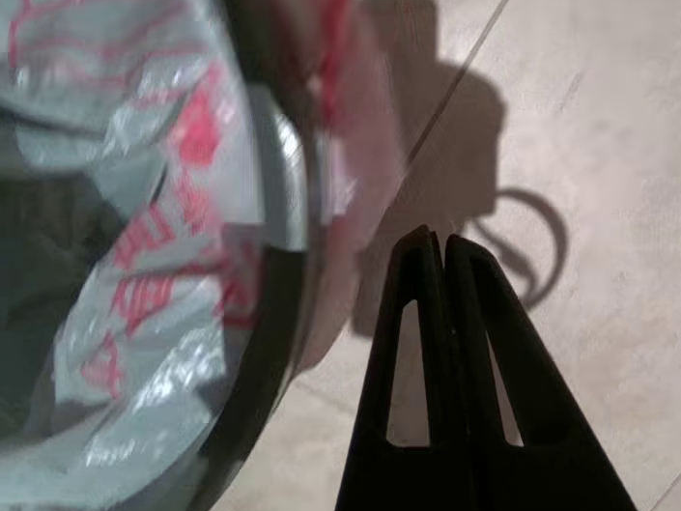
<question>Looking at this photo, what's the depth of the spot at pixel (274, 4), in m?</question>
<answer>The camera is 0.142 m from the spot at pixel (274, 4).</answer>
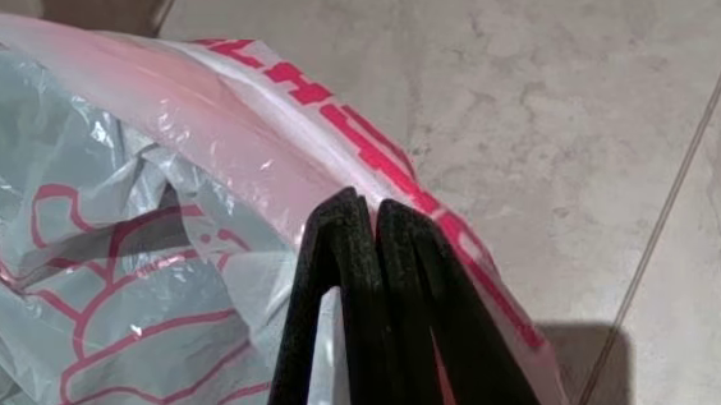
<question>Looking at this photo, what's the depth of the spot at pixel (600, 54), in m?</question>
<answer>The camera is 0.423 m from the spot at pixel (600, 54).</answer>
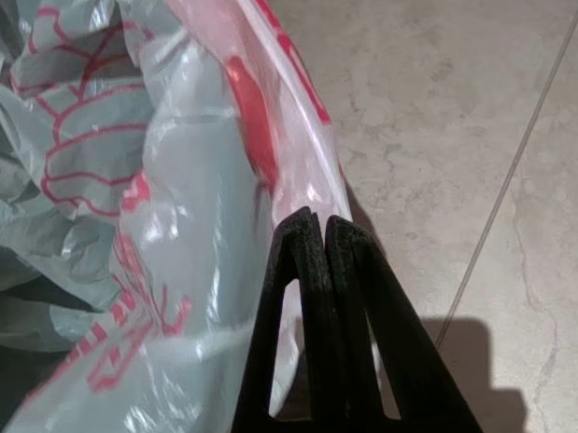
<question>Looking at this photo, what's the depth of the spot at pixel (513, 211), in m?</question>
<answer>The camera is 0.402 m from the spot at pixel (513, 211).</answer>
